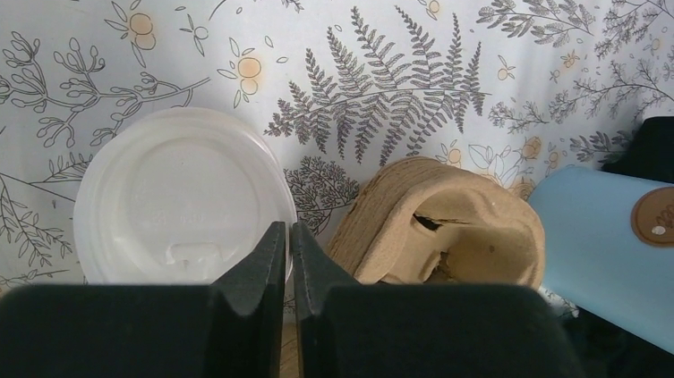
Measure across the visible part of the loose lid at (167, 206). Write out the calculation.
Real size ~ 10.3 cm
Opposite edges: (82, 269), (260, 138)
Apparent size = sqrt((260 - 82)**2 + (269 - 138)**2) = 221 px
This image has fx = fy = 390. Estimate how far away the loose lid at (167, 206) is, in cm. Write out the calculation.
Depth = focal length * real size / apparent size = 390 * 10.3 / 221 = 18.2 cm
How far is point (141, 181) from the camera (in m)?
0.18
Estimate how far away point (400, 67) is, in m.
0.24
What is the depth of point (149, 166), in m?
0.18
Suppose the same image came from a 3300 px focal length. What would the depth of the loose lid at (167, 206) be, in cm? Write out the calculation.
Depth = focal length * real size / apparent size = 3300 * 10.3 / 221 = 153.8 cm
